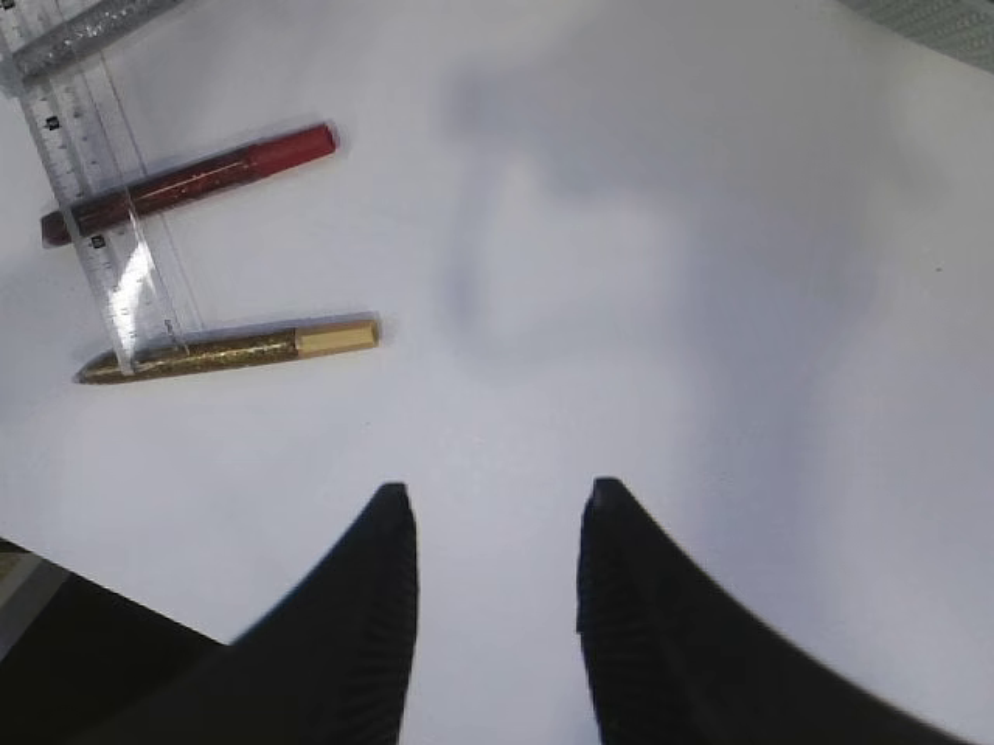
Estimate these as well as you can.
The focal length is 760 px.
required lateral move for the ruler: Left.
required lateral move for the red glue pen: Left.
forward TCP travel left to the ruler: 9.2 inches.
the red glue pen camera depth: 12.3 inches.
